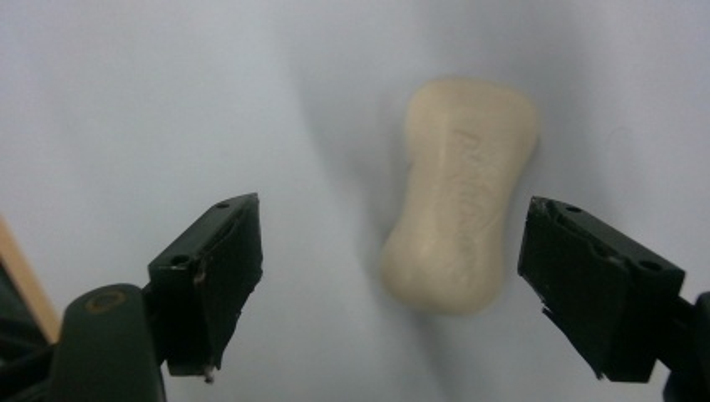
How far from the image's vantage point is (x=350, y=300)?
6.79 inches

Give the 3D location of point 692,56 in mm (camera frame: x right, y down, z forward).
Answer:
(142, -61, 152)

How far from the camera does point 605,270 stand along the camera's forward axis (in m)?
0.070

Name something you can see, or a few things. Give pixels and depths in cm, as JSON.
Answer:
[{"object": "soap bar", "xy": [459, 196], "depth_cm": 13.0}]

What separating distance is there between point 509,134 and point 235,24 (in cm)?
11.9

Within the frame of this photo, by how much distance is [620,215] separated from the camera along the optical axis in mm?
164

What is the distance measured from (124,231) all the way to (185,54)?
0.085 meters

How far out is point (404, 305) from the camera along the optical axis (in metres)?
0.173

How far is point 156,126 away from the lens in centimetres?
15.9

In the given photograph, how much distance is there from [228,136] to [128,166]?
0.048 meters

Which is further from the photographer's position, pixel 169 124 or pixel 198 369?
pixel 169 124

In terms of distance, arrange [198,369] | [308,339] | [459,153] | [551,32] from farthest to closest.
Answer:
[308,339], [551,32], [459,153], [198,369]

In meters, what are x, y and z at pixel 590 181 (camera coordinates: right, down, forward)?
(0.106, -0.009, 0.161)

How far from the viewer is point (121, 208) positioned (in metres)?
0.166

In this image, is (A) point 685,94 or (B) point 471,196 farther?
(A) point 685,94

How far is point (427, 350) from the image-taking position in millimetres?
176

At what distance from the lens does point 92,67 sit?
155mm
